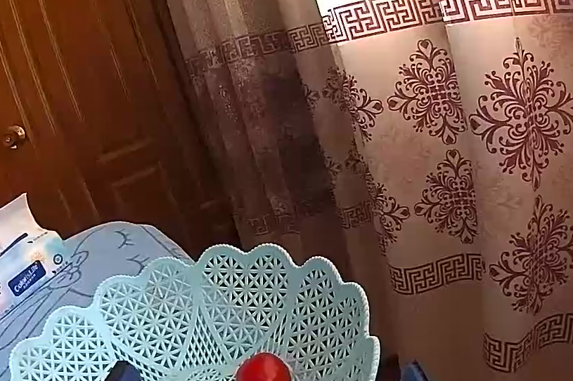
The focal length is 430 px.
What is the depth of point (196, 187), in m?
1.35
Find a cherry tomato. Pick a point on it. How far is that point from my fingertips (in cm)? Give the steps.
Where the fingertips would meet: pixel (271, 375), depth ≈ 12.9 cm
Cherry tomato: pixel (264, 377), depth ≈ 22.0 cm
Forward = object depth − fingertip depth = 22.0 − 12.9 = 9.1 cm
Right of the fingertips ≈ -0.3 cm
Down from the fingertips ≈ 2.7 cm
Total distance = √(forward² + right² + down²) = √(9.1² + (-0.3)² + 2.7²) = 9.5 cm
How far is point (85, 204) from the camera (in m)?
1.28
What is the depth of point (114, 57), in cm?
114.5
